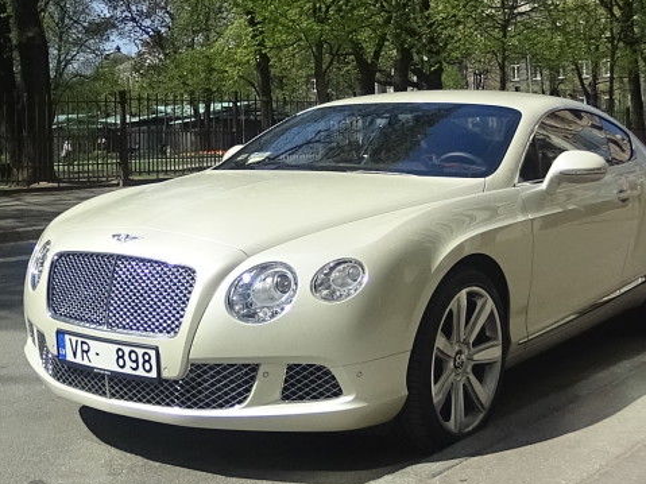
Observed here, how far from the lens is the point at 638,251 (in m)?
6.63

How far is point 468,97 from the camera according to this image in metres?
6.09

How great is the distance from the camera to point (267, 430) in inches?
169

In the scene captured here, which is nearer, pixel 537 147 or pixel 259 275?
pixel 259 275

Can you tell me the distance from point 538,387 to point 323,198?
181cm

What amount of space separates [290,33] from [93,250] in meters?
22.1

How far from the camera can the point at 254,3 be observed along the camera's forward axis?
26.3 metres

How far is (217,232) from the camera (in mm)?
4374

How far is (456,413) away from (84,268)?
1.68 meters

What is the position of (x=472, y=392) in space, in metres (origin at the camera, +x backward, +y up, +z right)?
(-4.90, -0.66, 0.65)

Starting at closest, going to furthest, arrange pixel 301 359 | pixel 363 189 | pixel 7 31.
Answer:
pixel 301 359 < pixel 363 189 < pixel 7 31

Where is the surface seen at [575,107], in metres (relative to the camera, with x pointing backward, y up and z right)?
(-6.55, 0.79, 1.47)

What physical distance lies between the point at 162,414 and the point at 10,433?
1.12 m

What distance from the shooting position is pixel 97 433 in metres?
5.04

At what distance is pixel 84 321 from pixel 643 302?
3870mm

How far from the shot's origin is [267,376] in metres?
4.20

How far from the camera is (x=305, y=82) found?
5617 centimetres

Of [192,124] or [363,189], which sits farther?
[192,124]

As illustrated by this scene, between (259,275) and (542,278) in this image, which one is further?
(542,278)

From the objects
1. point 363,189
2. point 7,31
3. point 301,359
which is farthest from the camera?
point 7,31

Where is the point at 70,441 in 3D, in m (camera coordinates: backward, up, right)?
(-4.94, -0.89, -1.12)

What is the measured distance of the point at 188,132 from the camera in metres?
26.9

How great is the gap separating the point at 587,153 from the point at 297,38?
69.9 feet
